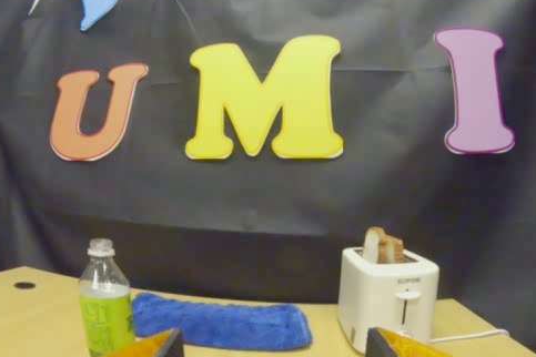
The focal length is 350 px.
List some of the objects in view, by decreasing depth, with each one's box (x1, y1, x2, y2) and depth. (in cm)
1. orange letter U: [50, 63, 149, 161], 85.4 cm
2. yellow letter M: [185, 35, 343, 160], 75.2 cm
3. blue towel: [132, 292, 312, 350], 56.7 cm
4. white toaster: [337, 247, 438, 354], 46.0 cm

